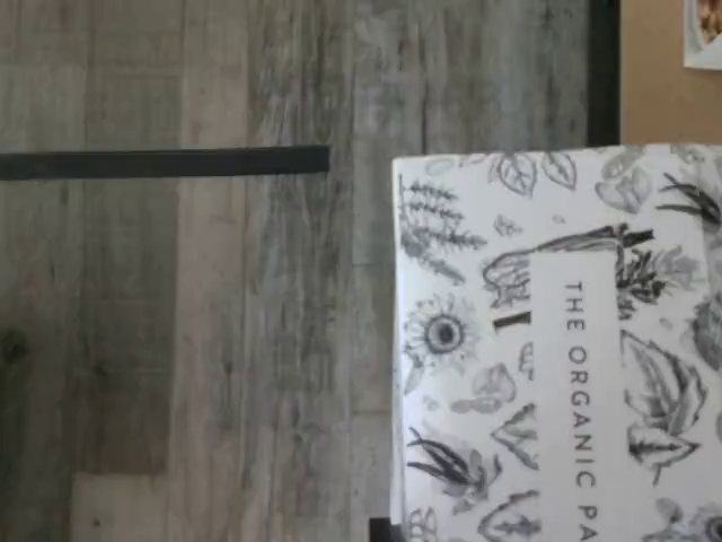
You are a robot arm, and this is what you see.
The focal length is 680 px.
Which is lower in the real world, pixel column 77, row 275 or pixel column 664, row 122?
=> pixel column 77, row 275
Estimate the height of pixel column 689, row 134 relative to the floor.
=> about 7.3 cm
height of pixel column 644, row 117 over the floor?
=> about 7.2 cm
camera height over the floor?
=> about 44.4 cm
